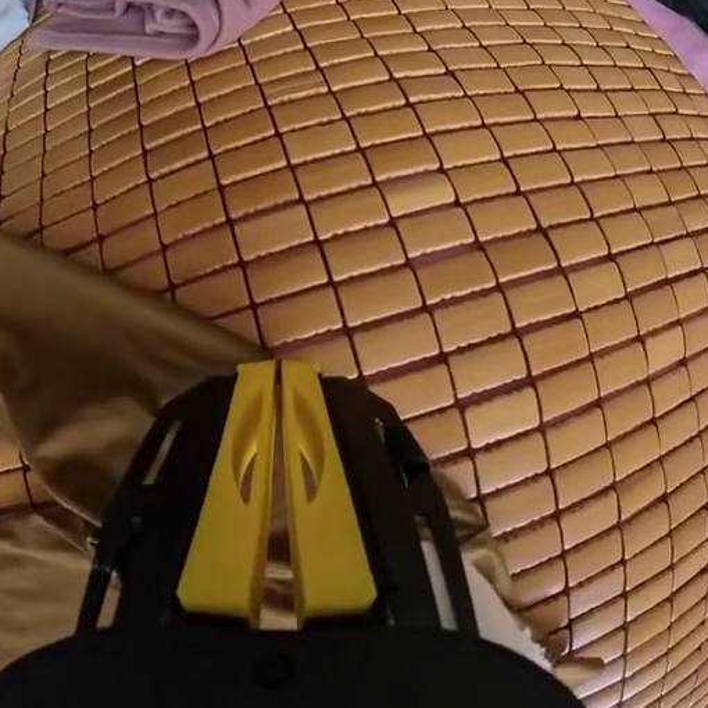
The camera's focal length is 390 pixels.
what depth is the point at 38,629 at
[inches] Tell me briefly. Approximately 6.8 inches.
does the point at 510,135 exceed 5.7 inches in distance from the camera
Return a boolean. True
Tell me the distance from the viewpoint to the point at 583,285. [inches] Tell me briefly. Close to 9.1 inches.
